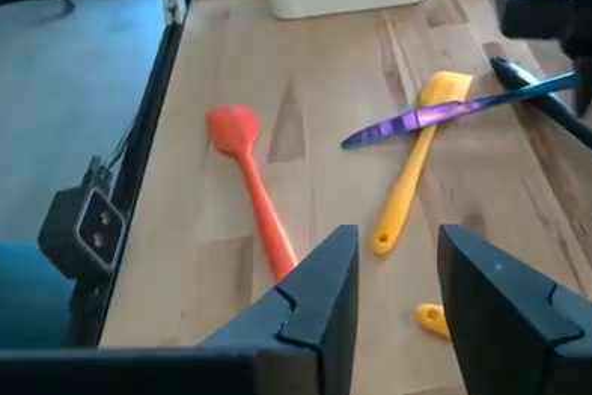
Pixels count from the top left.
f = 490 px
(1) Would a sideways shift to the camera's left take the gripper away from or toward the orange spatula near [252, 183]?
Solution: toward
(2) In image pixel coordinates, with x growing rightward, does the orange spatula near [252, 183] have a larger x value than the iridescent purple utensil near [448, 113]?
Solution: no
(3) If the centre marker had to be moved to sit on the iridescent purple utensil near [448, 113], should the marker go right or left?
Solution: right
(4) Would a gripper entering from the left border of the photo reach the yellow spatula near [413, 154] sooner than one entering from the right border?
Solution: no
